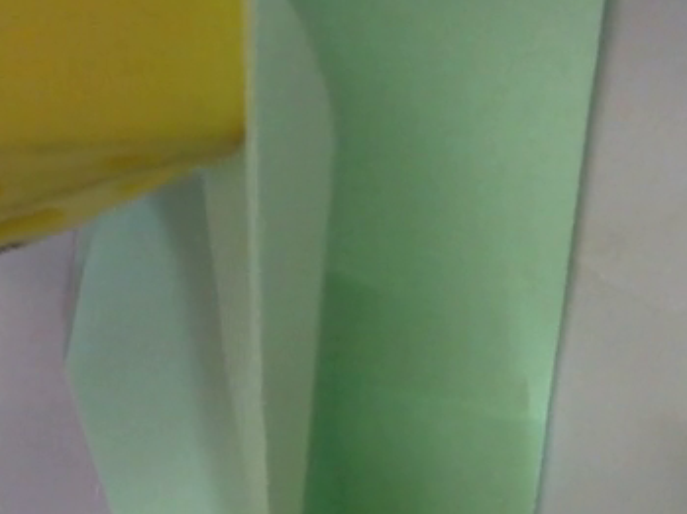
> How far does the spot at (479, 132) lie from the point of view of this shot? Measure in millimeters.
94
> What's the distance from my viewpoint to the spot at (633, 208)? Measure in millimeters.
81
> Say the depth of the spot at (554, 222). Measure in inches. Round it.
3
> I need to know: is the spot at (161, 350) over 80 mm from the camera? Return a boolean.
True
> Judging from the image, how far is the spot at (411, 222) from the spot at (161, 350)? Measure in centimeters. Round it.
5
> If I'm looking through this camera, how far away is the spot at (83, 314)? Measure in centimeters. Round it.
14
